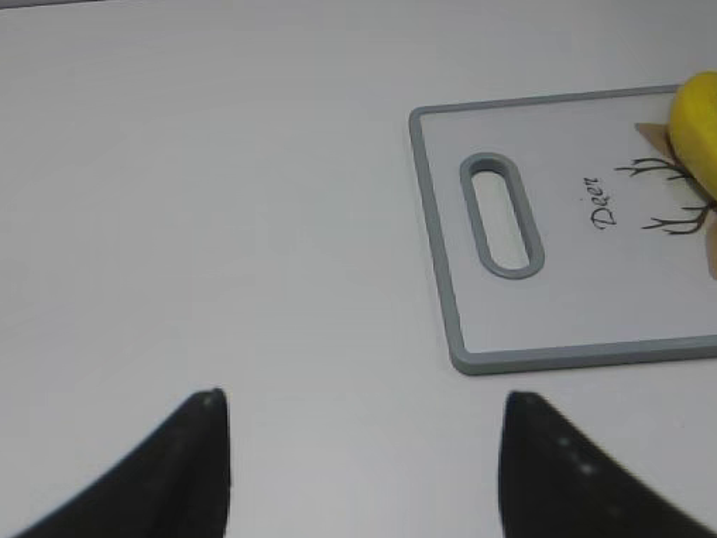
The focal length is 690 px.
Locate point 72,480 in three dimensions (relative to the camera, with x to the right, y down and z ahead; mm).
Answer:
(-145, 107, 354)

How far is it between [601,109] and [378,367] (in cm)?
26.9

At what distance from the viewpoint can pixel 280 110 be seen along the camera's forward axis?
53.5cm

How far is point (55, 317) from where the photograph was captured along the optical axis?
42.0 centimetres

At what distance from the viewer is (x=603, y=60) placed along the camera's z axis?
55.7 centimetres

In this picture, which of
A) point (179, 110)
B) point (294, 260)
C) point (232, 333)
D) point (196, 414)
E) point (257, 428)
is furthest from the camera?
point (179, 110)

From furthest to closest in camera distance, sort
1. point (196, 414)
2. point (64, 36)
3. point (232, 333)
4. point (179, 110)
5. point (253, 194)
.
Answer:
point (64, 36) > point (179, 110) > point (253, 194) > point (232, 333) > point (196, 414)

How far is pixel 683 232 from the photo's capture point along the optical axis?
1.418ft

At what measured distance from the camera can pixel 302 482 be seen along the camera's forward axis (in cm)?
34.8

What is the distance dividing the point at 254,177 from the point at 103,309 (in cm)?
13.9

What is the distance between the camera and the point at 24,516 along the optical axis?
1.127 ft

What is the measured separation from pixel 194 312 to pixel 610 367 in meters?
0.241

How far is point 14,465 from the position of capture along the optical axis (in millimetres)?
361

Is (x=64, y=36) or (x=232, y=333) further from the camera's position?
(x=64, y=36)

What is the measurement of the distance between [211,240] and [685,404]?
0.967 feet

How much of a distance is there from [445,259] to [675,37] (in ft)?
1.021

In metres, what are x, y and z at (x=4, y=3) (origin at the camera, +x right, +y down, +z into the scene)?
(-0.332, -0.249, 0.648)

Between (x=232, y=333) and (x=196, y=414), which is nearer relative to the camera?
(x=196, y=414)

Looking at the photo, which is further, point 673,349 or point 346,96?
point 346,96

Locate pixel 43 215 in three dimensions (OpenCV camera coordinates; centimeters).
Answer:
(-21.6, -3.7, 47.4)

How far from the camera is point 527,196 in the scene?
1.501 ft

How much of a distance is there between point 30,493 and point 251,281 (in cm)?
16.4

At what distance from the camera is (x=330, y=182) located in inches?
19.02
